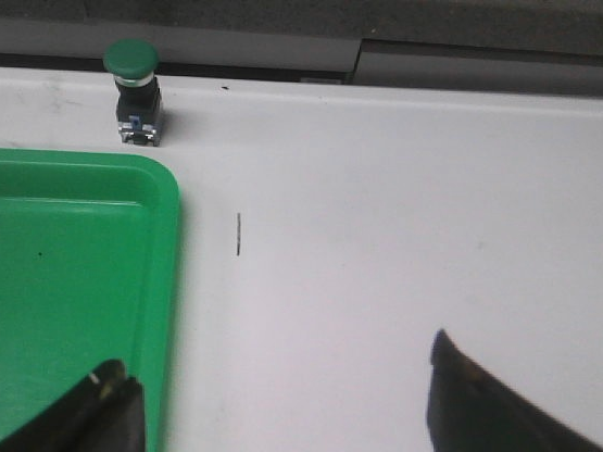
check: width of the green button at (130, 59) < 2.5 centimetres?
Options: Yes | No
No
